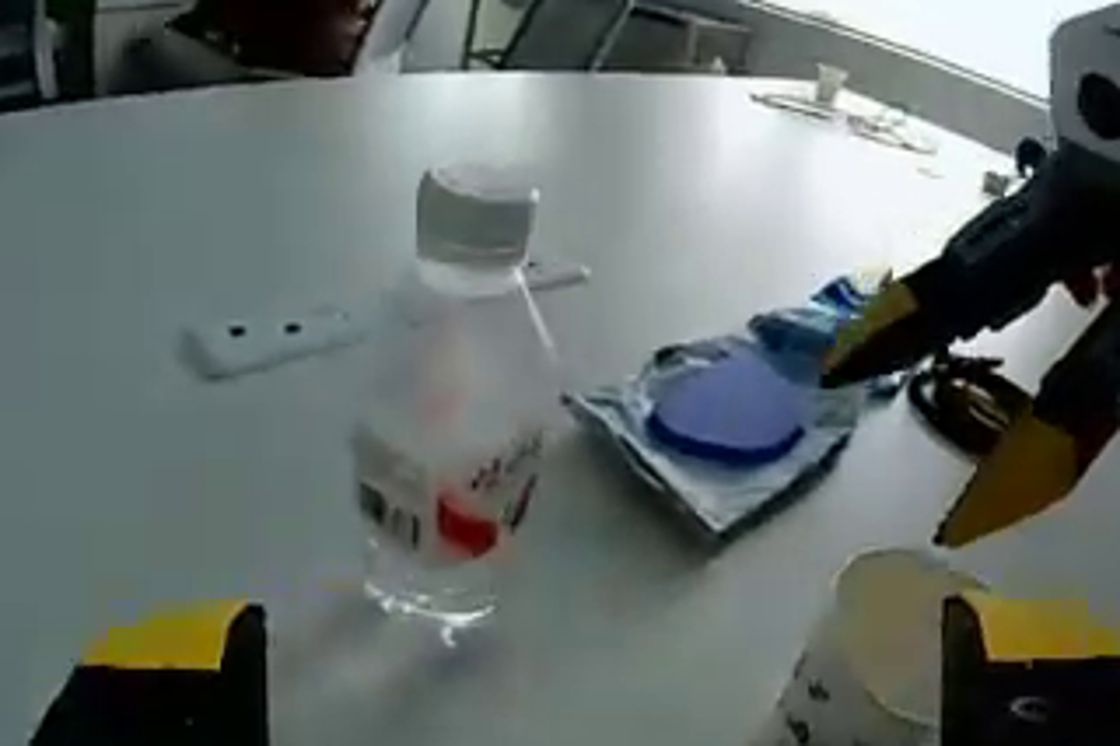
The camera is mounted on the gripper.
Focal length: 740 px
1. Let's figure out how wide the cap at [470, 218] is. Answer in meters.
0.030 metres
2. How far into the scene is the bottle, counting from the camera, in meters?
0.197 metres
